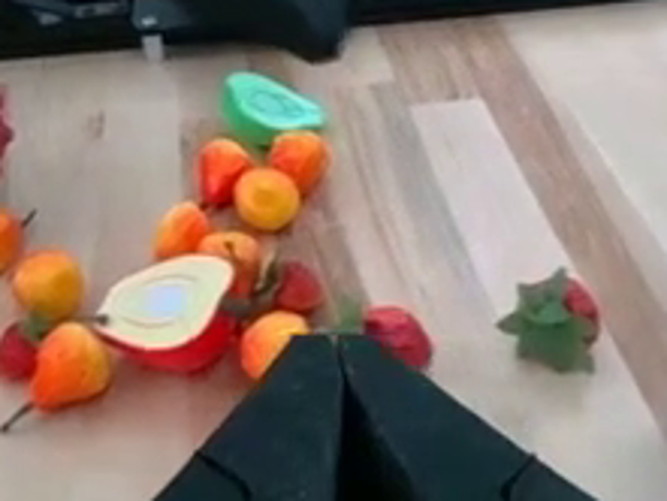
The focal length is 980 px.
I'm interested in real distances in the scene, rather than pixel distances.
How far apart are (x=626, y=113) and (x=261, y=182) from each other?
223 millimetres

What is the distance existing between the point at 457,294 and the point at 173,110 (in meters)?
0.221

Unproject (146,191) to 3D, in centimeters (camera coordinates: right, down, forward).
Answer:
(-9.9, -3.1, 50.7)

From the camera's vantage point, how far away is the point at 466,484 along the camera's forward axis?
2.79 inches

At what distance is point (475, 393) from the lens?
0.396m

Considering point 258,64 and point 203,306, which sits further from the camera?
point 258,64

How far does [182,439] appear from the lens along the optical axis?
1.235ft

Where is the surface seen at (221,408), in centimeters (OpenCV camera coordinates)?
(-4.5, 6.2, 38.9)

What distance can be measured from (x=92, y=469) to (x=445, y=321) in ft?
0.527

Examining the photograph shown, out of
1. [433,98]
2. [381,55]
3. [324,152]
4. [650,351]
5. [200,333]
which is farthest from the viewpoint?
[381,55]

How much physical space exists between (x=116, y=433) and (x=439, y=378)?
13.0cm

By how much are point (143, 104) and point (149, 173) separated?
7.7cm

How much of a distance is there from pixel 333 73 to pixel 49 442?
1.022ft

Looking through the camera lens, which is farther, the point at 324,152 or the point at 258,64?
the point at 258,64

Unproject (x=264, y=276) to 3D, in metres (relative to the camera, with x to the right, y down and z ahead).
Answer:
(-0.031, 0.011, 0.428)

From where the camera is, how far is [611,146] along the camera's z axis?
536 mm

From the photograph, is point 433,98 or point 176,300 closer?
point 176,300

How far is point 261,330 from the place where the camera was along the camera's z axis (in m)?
0.384

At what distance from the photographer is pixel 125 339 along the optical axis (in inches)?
15.17

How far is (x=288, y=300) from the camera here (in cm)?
41.7

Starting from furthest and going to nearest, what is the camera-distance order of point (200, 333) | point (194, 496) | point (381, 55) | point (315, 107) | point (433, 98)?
point (381, 55) → point (433, 98) → point (315, 107) → point (200, 333) → point (194, 496)

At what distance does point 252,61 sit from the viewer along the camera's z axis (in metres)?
0.619

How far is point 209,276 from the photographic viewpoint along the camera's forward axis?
1.315 feet
